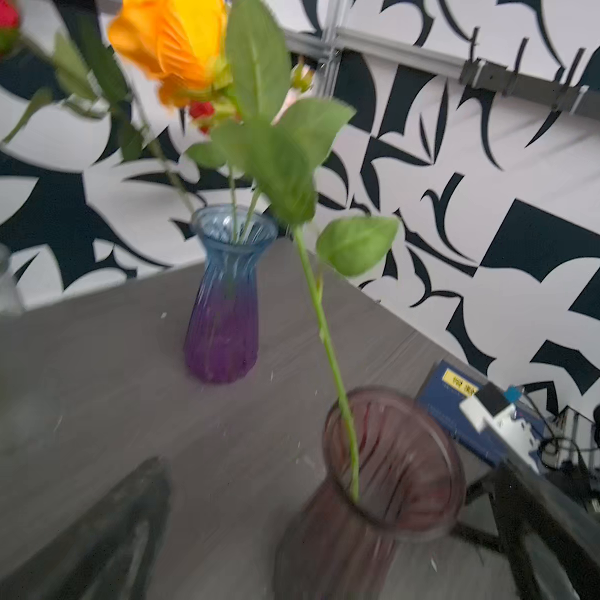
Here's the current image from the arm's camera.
On a round trip from its current spot to the purple vase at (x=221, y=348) and back, does the gripper's return leg head left in the camera view?
Answer: No.
If a tool sits on the right side of the purple vase in the camera's view and pushes it sideways, will the purple vase move away from the gripper?
Answer: Yes.
